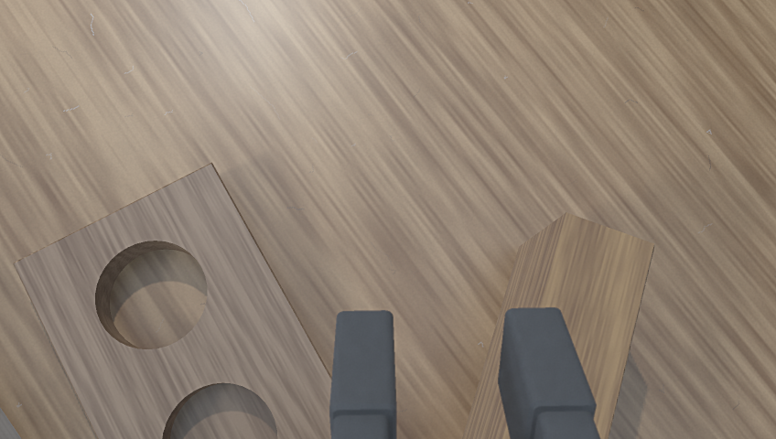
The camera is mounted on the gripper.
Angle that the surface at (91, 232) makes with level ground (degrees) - 0°
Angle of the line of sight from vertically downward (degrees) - 15°
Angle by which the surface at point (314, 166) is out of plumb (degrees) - 90°
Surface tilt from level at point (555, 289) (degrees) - 0°
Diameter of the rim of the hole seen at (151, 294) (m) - 0.033m
